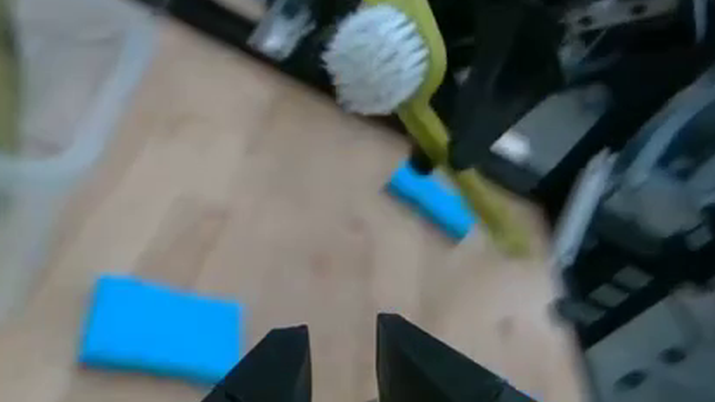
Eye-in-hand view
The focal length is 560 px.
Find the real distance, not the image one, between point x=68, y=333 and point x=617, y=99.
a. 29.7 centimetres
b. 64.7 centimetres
b.
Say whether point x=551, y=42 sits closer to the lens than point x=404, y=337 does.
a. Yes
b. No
b.
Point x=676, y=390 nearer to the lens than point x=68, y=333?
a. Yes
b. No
b.
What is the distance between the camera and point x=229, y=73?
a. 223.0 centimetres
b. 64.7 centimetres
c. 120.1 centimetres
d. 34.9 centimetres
b.
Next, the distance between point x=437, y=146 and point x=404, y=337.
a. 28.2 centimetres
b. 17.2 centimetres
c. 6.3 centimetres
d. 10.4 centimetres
b.
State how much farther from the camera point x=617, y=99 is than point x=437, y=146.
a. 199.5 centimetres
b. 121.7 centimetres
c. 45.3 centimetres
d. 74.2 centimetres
c.
